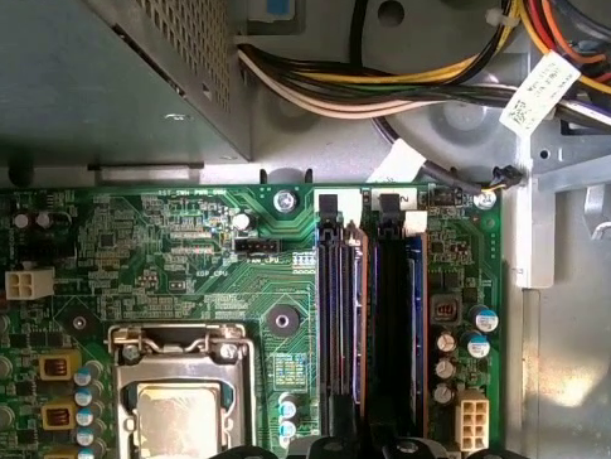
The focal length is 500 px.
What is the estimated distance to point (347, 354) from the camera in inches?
6.42

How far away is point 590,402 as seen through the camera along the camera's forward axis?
7.67 inches

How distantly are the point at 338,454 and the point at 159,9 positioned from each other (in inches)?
3.82

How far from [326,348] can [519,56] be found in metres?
0.127

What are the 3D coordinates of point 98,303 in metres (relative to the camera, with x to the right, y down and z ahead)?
(-0.076, 0.027, 0.184)

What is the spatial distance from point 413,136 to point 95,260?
5.02 inches

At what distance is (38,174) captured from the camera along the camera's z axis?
0.626ft

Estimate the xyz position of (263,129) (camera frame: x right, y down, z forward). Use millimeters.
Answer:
(-16, -38, 192)

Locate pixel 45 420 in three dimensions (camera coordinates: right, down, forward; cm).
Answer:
(-9.4, 6.9, 17.7)

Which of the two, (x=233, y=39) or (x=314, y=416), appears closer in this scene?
(x=233, y=39)

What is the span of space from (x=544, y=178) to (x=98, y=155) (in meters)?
0.154

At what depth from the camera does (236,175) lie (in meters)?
0.191

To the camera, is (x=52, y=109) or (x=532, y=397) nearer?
(x=52, y=109)

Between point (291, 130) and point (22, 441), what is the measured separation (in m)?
0.155

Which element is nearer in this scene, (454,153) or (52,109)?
(52,109)

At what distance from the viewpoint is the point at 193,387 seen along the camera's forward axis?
178mm

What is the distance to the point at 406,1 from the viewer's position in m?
0.192

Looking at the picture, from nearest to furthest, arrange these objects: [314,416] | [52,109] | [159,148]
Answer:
[52,109] < [159,148] < [314,416]

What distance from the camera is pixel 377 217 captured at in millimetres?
162

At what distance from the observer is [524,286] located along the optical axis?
0.610 ft

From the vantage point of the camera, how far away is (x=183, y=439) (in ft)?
0.584

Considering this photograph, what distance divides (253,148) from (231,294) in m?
0.056

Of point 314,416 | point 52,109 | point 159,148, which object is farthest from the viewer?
point 314,416
